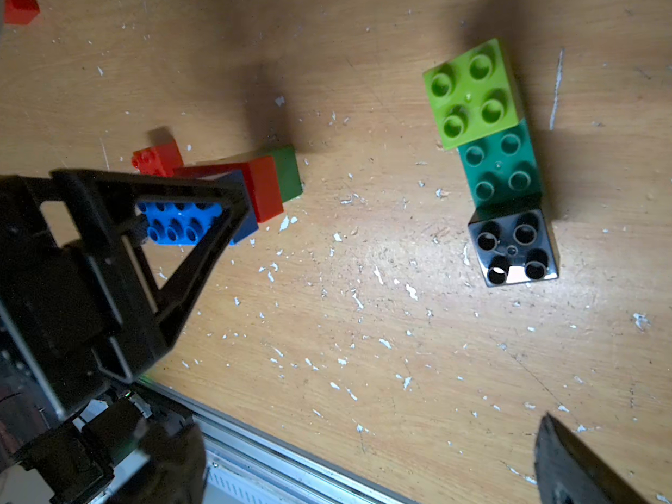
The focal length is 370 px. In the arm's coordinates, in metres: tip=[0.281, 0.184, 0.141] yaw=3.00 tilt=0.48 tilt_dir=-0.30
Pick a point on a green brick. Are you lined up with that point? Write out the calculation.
Green brick: pixel (472, 91)
Where the gripper would land: (474, 242)
Error right in the image ~ -0.001 m
Error up in the image ~ 0.077 m
Image right, in the arm's axes = (cos(yaw), sin(yaw)) = (cos(3.00), sin(3.00)) = (-0.990, 0.141)
Image up, in the arm's axes = (-sin(yaw), cos(yaw)) = (-0.141, -0.990)
Move = error right * image right + error up * image up = -0.001 * (-0.990, 0.141) + 0.077 * (-0.141, -0.990) = (-0.010, -0.076) m
Target = tip + move = (0.281, 0.184) + (-0.010, -0.076) = (0.271, 0.108) m
Length of the move = sqrt((-0.010)**2 + (-0.076)**2) = 0.077 m
Lined up (within 0.02 m)? 0.077 >= 0.02, so no
